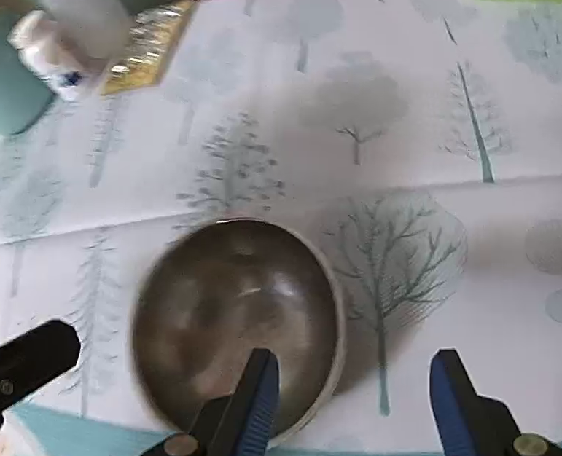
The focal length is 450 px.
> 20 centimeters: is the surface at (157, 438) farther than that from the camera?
yes
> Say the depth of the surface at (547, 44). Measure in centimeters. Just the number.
24.9
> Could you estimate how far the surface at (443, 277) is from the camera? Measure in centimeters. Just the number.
22.0
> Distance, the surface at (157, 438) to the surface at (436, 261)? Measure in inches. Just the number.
7.7
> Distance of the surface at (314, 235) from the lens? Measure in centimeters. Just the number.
25.7
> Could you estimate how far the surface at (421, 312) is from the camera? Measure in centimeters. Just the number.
21.8
